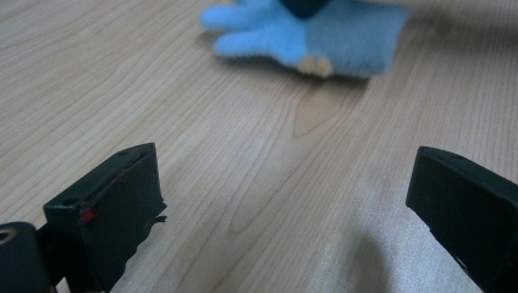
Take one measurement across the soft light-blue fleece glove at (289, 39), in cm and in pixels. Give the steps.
Real size ≈ 10.8 cm
Opposite edges: (216, 39), (397, 39)
Size in the image = 397 − 216 = 181 px
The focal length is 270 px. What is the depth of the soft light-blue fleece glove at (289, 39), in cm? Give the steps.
Distance from the camera = focal length × real size ÷ size in the image = 270 × 10.8 ÷ 181 = 16.1 cm
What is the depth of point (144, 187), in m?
0.081
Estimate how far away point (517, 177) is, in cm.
12.3
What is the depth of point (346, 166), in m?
0.129
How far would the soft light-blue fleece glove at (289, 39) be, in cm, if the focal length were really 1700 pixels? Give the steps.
Distance from the camera = focal length × real size ÷ size in the image = 1700 × 10.8 ÷ 181 = 101.4 cm
